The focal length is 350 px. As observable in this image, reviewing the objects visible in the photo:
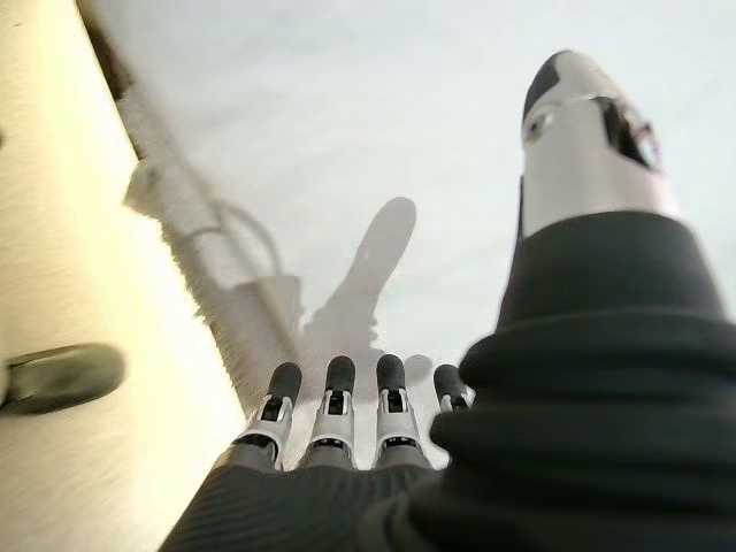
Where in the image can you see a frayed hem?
(219,288)

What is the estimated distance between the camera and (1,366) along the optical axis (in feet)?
1.095

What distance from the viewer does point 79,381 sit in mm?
351

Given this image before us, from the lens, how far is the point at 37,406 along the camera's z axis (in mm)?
336

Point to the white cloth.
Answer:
[345,116]
